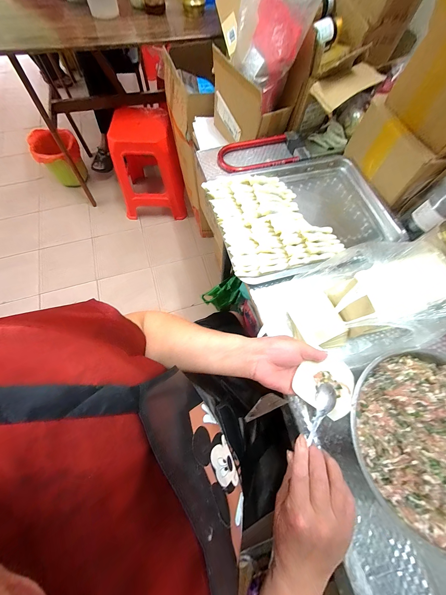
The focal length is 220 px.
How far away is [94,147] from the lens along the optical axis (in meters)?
1.627

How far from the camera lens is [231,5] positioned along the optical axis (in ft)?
2.387

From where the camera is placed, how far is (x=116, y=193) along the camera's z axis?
4.900 feet

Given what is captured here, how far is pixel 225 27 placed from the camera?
739 millimetres

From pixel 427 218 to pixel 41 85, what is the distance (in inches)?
106.56

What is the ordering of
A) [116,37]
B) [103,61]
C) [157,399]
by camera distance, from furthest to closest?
[103,61] → [116,37] → [157,399]

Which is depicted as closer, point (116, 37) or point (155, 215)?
point (116, 37)

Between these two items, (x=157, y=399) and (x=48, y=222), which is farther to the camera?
(x=48, y=222)

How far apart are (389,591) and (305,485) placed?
214mm

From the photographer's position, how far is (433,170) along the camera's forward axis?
41.8 cm

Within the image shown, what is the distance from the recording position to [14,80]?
1.605 meters

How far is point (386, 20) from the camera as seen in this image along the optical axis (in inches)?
18.16

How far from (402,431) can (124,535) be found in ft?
1.136

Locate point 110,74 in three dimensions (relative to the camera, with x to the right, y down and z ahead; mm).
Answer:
(-555, -1097, 1100)

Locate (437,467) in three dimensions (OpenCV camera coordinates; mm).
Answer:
(261, 206, 271)

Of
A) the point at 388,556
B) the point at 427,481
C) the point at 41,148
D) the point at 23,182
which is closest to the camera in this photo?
the point at 427,481

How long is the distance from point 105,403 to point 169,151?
1.235m

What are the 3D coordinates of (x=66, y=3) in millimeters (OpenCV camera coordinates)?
(-629, -1178, 898)

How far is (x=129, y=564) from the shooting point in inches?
6.08

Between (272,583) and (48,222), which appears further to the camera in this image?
(48,222)

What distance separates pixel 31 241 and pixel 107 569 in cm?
176.3

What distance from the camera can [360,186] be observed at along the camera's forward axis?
0.543m

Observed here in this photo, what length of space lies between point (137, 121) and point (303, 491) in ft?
4.674
